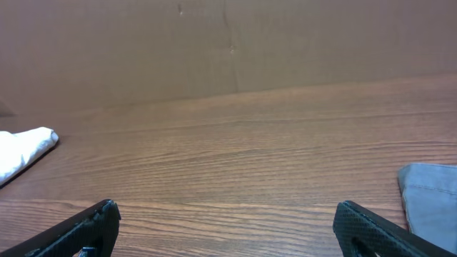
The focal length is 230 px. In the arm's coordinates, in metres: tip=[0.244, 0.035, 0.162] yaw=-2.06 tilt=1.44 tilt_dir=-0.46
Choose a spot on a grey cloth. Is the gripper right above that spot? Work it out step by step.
Grey cloth: at (427, 180)
Going straight down, the gripper lands: below the image
Gap right in the image ≈ 0.206 m
Gap up in the image ≈ 0.130 m
Image right, in the arm's axes = (cos(yaw), sin(yaw)) = (cos(-2.06), sin(-2.06)) = (-0.470, -0.883)
Image up, in the arm's axes = (-sin(yaw), cos(yaw)) = (0.883, -0.470)
Move = gap right × image right + gap up × image up = 0.206 × (-0.470, -0.883) + 0.130 × (0.883, -0.470) = (0.018, -0.243) m
Target = tip + move = (0.244, 0.035) + (0.018, -0.243) = (0.262, -0.208) m
Length of the move = √(0.018² + (-0.243)²) = 0.244 m
Lined up (within 0.02 m)? 0.244 ≥ 0.02, so no
